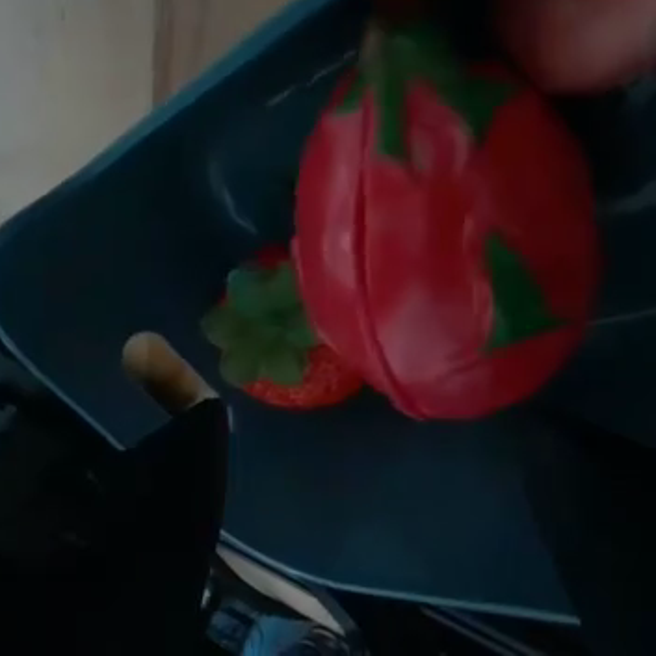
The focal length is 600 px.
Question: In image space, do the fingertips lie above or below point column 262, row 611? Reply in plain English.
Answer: The fingertips appear above point column 262, row 611 in the photo.

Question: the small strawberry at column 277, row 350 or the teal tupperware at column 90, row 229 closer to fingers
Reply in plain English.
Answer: The small strawberry is nearest.

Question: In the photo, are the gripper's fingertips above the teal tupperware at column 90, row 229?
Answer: No.

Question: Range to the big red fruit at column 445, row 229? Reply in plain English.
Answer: Estimated at 7.8 centimetres.

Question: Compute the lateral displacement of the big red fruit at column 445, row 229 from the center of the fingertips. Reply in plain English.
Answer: Just about 0.6 centimetres to the right.

